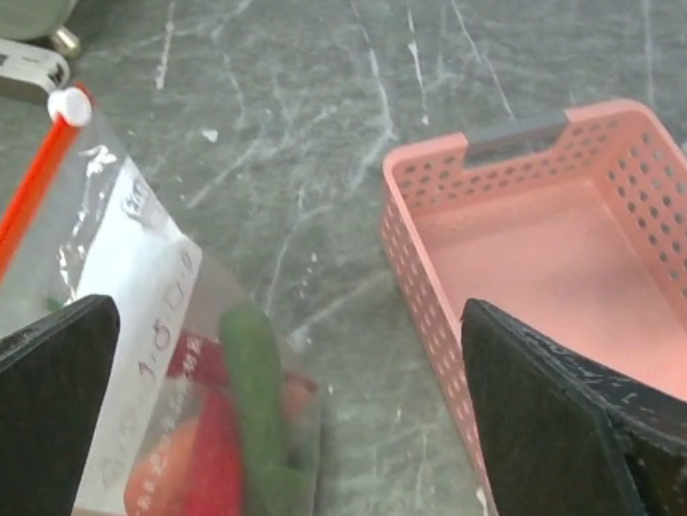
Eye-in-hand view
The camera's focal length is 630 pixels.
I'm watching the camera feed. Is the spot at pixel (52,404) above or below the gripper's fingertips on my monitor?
below

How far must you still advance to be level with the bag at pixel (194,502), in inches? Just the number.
0.4

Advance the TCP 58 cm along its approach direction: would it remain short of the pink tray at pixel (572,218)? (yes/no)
no

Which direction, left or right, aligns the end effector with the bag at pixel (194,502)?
left

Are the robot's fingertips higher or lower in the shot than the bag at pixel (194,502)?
higher

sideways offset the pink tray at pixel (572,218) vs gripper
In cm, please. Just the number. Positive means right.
20.0

